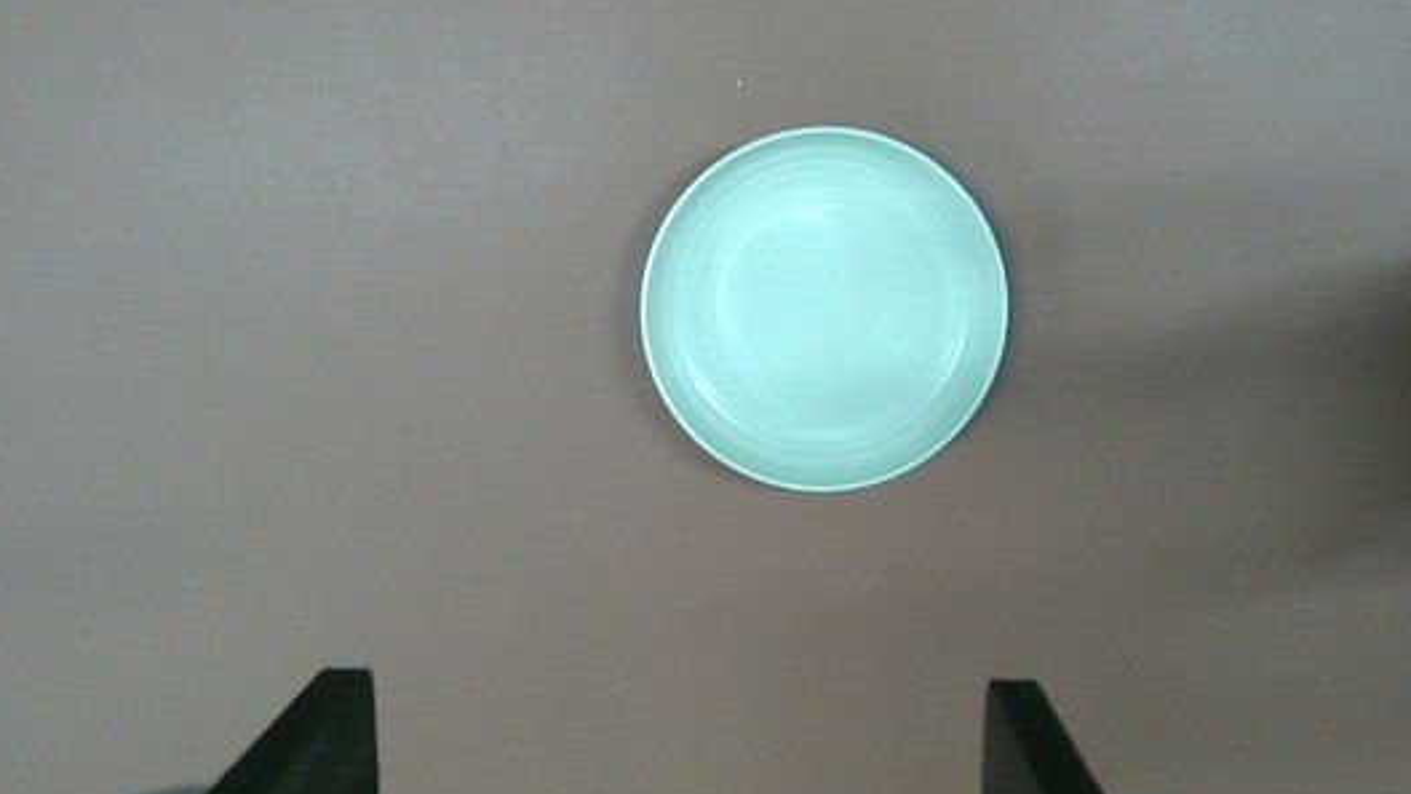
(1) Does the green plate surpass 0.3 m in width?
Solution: nope
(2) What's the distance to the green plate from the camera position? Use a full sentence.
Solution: Seen from the camera, the green plate lies at a depth of 0.540 m.
